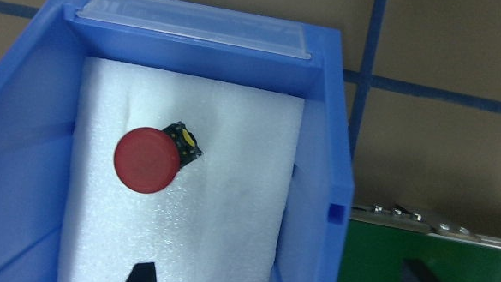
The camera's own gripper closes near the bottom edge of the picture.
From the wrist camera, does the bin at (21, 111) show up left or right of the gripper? left
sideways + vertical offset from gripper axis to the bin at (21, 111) 14.4 cm to the left / 5.8 cm up
